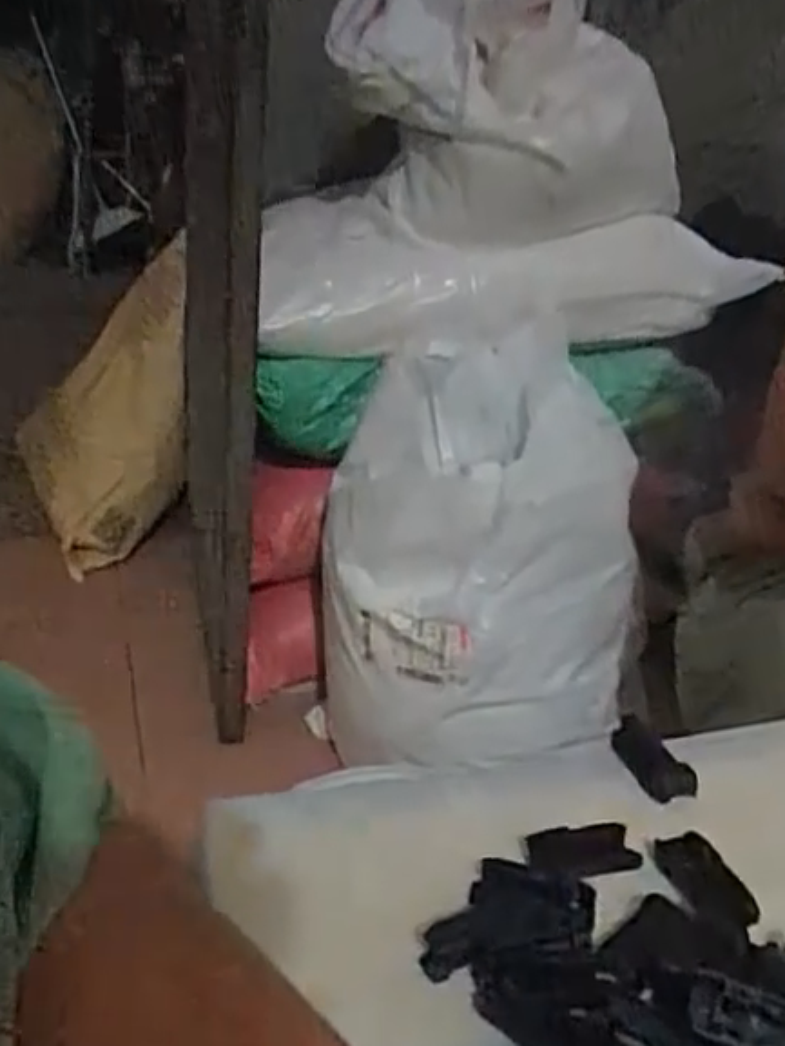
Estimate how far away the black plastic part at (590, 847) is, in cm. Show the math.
Edges: (527, 864), (640, 853)
True size ≈ 4.9 cm
Size in pixels = √((640 - 527)² + (864 - 853)²) = 114 px
Focal length ≈ 1020 px
Depth = focal length × true size / size in pixels = 1020 × 4.9 / 114 = 43.8 cm
